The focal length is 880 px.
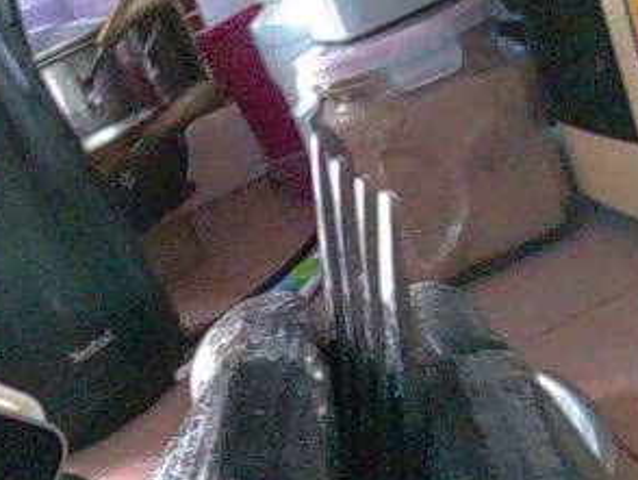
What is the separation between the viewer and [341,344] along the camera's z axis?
0.270 ft

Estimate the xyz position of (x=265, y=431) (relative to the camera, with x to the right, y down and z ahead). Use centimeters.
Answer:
(-0.4, 1.4, 6.6)

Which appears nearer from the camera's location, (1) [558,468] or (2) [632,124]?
(1) [558,468]

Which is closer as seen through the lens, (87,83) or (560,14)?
(560,14)

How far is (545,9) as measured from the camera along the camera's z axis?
438 millimetres

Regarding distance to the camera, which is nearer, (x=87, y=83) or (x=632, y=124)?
(x=632, y=124)

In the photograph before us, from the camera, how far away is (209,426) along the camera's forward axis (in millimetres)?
67

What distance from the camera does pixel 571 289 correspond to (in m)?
0.441

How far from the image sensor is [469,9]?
0.463m

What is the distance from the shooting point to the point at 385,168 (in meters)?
0.467

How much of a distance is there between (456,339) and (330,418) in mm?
17

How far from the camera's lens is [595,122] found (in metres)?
0.437

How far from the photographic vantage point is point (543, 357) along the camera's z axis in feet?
1.305

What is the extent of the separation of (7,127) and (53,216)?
0.054 meters

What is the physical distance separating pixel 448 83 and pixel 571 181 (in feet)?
0.317

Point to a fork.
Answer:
(356, 240)

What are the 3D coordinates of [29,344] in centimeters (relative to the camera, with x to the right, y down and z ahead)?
(-16.3, 5.8, 48.4)

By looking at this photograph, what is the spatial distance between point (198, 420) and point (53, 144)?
0.457m
